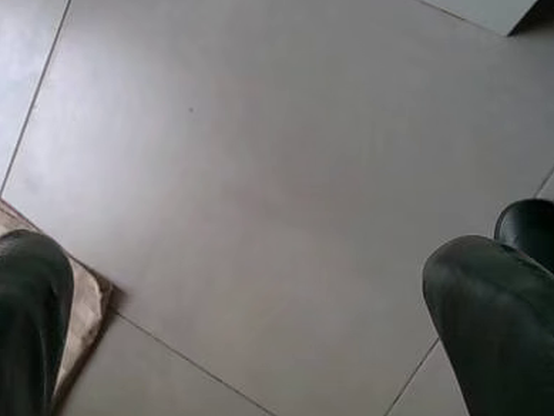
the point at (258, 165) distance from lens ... 68.4 centimeters
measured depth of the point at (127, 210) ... 73.1 centimeters
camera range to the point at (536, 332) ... 7.5 centimeters
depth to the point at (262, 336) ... 71.8 centimeters
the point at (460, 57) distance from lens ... 61.9 centimeters
